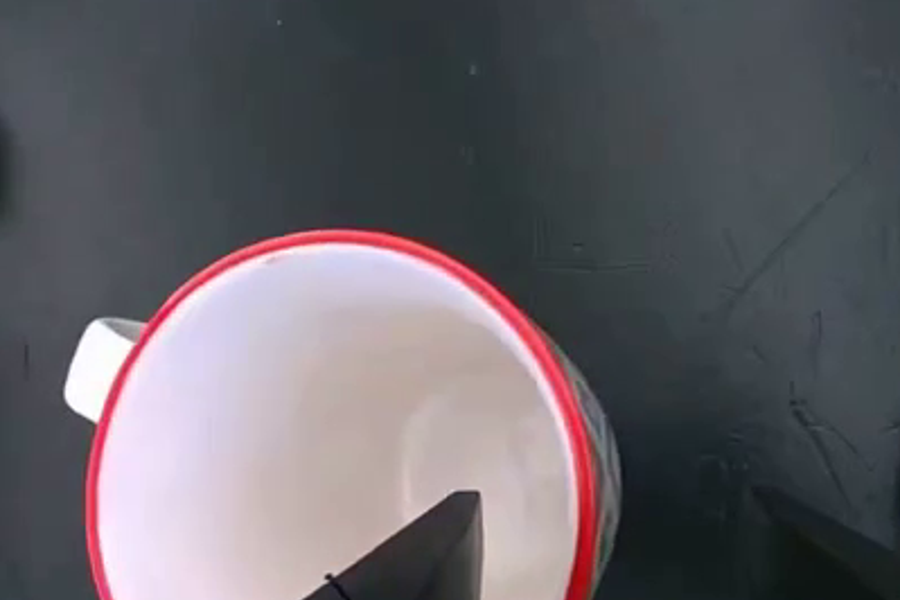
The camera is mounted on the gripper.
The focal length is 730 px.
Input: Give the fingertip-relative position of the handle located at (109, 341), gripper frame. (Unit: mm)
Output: 91 left, 18 up, 34 forward
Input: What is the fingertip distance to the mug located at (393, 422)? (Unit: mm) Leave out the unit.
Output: 74
